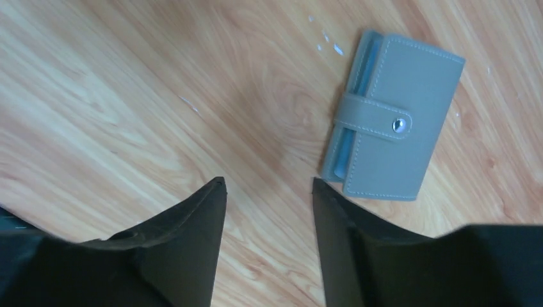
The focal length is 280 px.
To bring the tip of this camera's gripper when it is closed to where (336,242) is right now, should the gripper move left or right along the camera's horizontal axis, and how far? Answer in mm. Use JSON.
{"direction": "right", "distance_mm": 29}

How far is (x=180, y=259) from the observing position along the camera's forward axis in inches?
3.03

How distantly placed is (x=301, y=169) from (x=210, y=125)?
0.071 metres

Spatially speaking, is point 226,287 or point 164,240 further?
point 226,287

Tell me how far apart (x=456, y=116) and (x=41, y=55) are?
0.917 ft

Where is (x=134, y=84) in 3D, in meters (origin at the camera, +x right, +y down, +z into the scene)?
(-0.078, -0.039, 0.158)

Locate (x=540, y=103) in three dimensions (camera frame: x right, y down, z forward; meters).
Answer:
(0.231, -0.042, 0.232)

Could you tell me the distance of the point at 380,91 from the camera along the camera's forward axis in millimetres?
171

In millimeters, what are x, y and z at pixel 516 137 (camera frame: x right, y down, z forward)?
(215, -13, 235)

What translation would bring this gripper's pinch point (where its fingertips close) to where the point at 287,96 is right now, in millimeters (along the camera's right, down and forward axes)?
(18, -54, 31)

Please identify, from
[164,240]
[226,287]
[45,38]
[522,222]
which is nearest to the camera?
[164,240]

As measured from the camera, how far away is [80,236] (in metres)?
0.173

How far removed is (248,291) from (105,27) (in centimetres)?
20.2

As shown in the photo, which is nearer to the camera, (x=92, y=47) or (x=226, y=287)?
(x=92, y=47)

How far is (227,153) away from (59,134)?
96 mm

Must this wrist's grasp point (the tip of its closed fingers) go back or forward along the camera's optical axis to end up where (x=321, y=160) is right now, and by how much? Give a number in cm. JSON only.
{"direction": "forward", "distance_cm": 4.9}

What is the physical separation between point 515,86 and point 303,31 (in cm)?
18.6

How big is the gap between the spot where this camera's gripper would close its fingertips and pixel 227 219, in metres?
0.058

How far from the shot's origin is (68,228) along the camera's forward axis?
17.0 cm

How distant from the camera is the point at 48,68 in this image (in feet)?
0.478

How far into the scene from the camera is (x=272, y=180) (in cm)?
19.3

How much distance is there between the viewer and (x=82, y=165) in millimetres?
162

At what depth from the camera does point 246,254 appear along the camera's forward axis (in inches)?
8.05

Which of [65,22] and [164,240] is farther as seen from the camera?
[65,22]

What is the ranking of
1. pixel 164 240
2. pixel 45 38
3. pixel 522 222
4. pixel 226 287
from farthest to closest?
pixel 522 222 > pixel 226 287 > pixel 45 38 > pixel 164 240

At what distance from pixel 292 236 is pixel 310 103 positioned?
101mm

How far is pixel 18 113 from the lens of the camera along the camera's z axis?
14.8 centimetres
